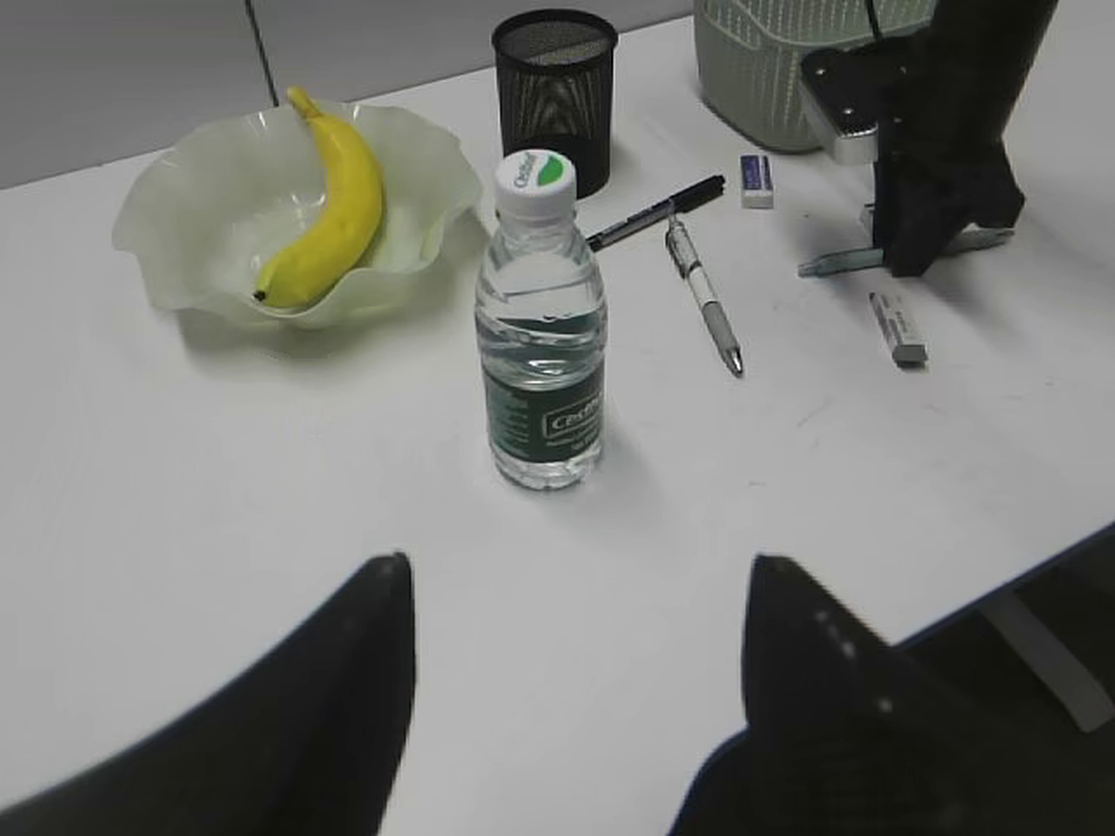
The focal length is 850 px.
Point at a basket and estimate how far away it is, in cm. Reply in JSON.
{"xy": [753, 42], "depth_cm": 58.9}
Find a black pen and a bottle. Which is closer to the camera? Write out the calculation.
Black pen: at (709, 187), depth ≈ 59.9 cm
Bottle: at (540, 288), depth ≈ 34.3 cm
Compare the depths: 34.3 < 59.9
Answer: bottle
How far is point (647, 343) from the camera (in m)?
0.503
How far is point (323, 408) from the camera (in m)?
0.473
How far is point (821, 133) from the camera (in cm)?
47.5
